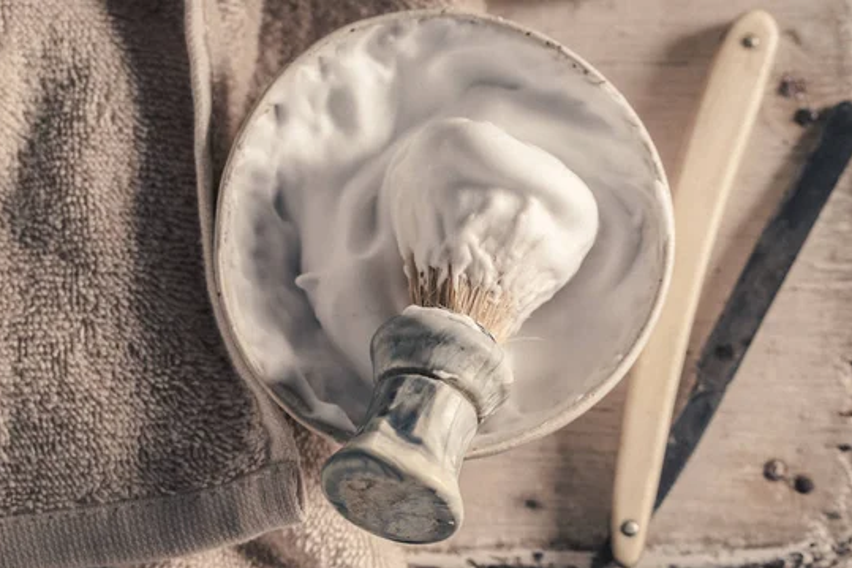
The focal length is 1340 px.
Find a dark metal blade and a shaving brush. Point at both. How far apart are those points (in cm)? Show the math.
Dark metal blade: at (761, 285), depth ≈ 37.9 cm
Shaving brush: at (456, 315), depth ≈ 28.3 cm
Difference across the image ≈ 8.9 cm
Depth difference = 37.9 - 28.3 = 9.6 cm
Straight-line distance = √(difference across the image² + depth difference²) = √(8.9² + 9.6²) = 13.1 cm
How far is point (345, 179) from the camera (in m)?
0.319
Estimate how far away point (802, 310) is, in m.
0.383
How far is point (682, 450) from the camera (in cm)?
37.7
